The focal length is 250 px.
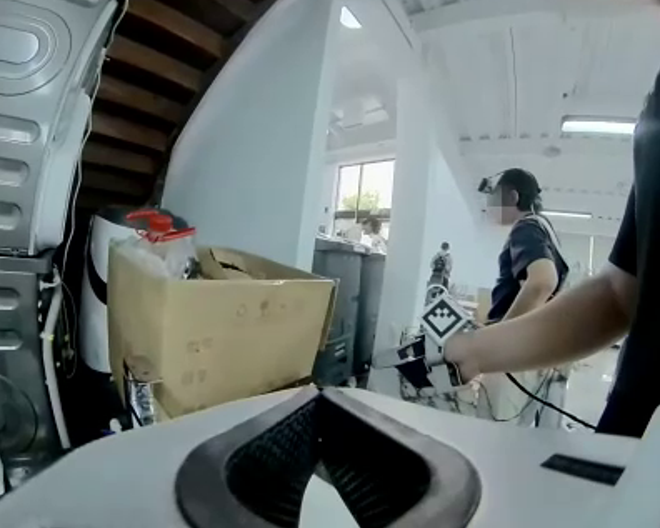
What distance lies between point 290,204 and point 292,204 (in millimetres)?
11

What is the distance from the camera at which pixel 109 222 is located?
0.932 metres

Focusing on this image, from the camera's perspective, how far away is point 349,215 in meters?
3.610

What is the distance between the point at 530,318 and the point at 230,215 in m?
1.296

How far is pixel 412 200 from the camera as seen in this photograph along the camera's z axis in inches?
61.94

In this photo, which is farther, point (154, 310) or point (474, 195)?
point (474, 195)

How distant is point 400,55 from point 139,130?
193.2 cm

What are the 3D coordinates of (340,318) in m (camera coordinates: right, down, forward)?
(0.063, 0.316, 1.416)

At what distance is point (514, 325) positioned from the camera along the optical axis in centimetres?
36.2

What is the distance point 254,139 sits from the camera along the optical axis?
118.6 centimetres

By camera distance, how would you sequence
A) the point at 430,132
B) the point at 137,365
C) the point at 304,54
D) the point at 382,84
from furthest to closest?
the point at 382,84, the point at 430,132, the point at 304,54, the point at 137,365

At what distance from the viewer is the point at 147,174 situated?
171.2 cm

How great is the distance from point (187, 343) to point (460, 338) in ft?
1.637

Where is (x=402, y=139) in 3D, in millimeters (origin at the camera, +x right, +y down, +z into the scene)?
(515, -879, 1636)

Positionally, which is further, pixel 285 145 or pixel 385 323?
pixel 385 323

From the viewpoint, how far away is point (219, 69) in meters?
1.253

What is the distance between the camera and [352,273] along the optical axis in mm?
1487

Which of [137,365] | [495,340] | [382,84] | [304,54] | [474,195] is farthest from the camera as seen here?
[474,195]

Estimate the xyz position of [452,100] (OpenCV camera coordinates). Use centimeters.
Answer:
(122.8, -161.9, 211.8)

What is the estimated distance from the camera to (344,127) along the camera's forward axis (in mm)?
3014

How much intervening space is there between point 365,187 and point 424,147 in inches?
77.46

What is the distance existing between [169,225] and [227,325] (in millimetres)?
356

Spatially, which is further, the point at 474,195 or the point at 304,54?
the point at 474,195
